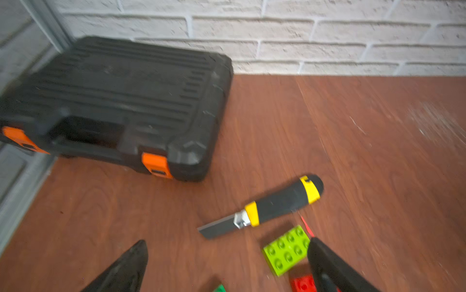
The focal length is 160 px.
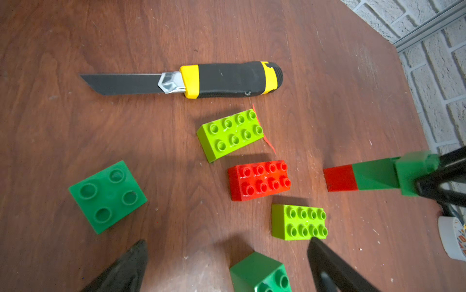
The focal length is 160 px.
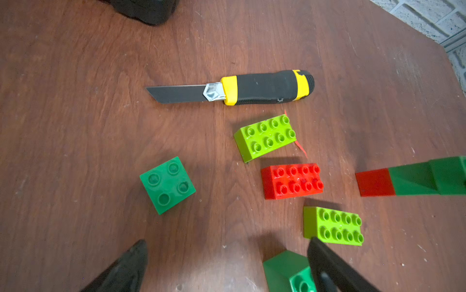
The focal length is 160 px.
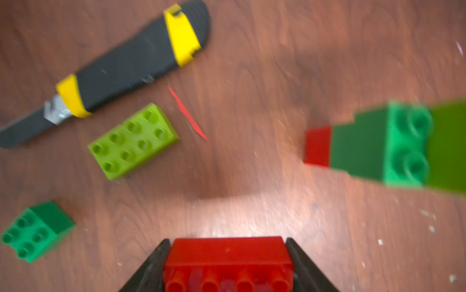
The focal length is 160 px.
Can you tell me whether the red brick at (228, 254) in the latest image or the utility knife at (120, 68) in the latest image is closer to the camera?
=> The red brick.
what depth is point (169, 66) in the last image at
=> 14.1 centimetres.
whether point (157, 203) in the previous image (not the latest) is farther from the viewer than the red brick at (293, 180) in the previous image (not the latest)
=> No.
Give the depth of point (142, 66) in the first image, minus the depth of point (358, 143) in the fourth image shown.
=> 24.3 centimetres.
